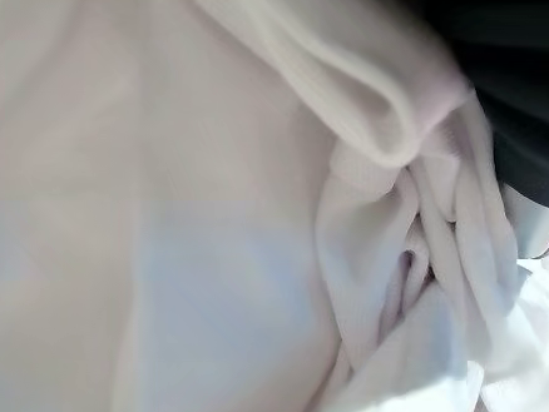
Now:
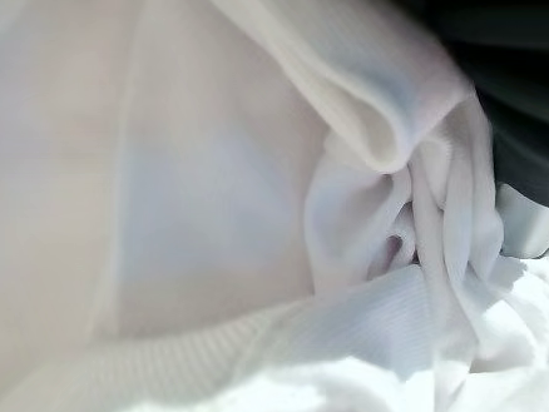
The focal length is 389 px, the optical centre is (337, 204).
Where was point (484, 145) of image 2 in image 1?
moved
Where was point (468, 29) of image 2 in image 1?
on the gripper
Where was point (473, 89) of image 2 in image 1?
on the gripper
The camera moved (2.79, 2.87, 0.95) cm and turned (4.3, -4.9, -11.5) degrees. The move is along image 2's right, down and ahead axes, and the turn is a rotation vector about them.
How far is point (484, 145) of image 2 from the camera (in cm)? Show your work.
Same point in image 1: it moved, so can't triangulate
Estimated depth ≈ 7.2 cm
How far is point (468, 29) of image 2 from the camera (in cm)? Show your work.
Same point in image 1: it moves with the camera, so can't triangulate
Estimated depth ≈ 5.2 cm
